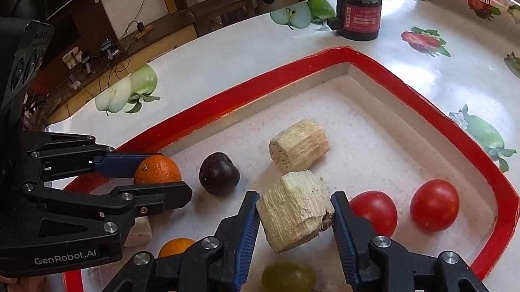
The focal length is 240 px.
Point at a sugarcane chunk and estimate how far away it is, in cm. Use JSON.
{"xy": [294, 211], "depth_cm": 9.7}
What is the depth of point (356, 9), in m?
0.240
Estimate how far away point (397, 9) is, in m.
0.335
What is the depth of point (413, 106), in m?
0.168
